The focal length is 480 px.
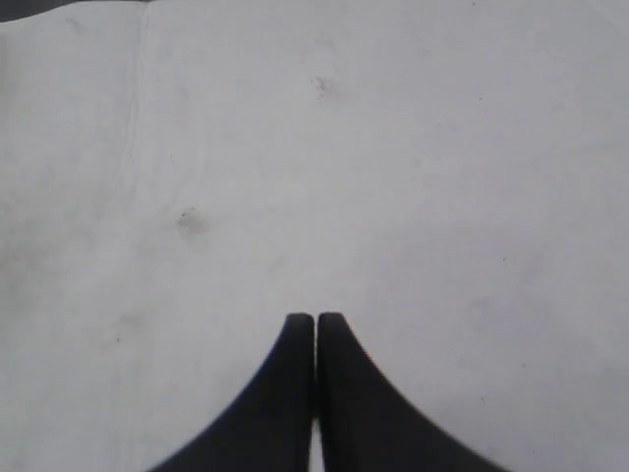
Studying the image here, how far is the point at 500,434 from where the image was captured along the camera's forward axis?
19.4 cm

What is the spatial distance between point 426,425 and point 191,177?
25.6 cm

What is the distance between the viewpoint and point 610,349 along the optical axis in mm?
215

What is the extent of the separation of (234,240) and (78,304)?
8.4 centimetres

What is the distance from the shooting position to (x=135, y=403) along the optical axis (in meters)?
0.210

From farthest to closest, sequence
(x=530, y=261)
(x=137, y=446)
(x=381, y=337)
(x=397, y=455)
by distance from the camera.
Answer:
(x=530, y=261), (x=381, y=337), (x=137, y=446), (x=397, y=455)

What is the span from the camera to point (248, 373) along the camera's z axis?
21.6cm

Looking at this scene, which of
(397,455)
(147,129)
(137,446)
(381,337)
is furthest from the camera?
(147,129)

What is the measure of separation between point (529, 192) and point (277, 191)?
5.80 inches

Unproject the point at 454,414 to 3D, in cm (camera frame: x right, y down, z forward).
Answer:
(5.8, 8.3, 20.0)

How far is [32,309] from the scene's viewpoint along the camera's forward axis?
245 millimetres

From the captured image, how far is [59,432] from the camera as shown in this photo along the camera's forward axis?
0.669 ft

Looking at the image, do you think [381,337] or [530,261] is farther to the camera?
[530,261]

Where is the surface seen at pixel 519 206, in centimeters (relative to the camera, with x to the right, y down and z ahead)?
(11.6, -0.5, 27.3)

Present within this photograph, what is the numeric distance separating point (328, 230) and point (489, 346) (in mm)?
101

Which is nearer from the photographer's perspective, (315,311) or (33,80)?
(315,311)

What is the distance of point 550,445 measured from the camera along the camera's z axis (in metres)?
0.191

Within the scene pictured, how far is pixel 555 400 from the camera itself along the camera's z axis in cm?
20.2

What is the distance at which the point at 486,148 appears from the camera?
1.003 ft

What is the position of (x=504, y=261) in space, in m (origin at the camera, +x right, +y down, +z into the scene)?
(0.098, 0.024, 0.249)

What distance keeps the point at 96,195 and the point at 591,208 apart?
288 mm

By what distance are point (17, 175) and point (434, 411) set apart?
0.286 m

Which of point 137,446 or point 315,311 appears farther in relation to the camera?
point 315,311
